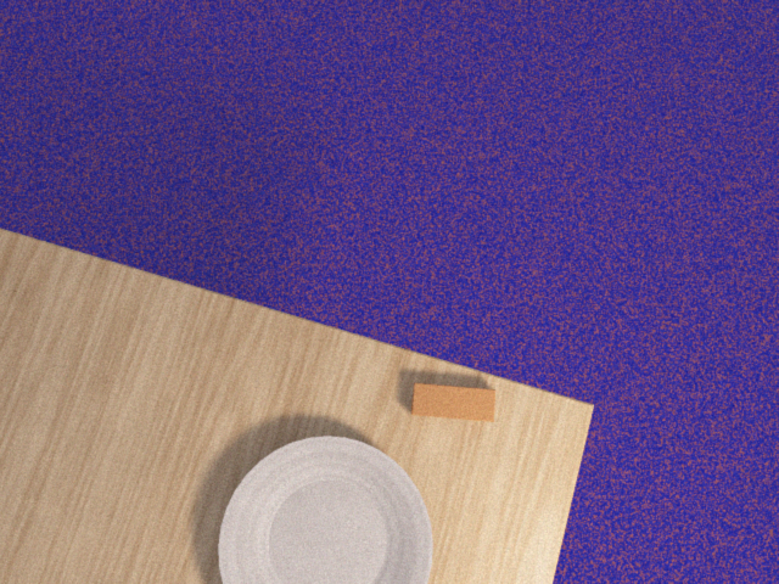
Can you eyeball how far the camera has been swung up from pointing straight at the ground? About 10°
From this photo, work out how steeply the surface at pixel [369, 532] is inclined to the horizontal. About 0°
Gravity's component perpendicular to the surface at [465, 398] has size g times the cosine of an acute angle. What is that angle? About 0°
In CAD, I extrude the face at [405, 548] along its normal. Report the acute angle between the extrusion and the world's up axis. About 28°
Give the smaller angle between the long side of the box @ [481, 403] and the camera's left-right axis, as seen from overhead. About 5°
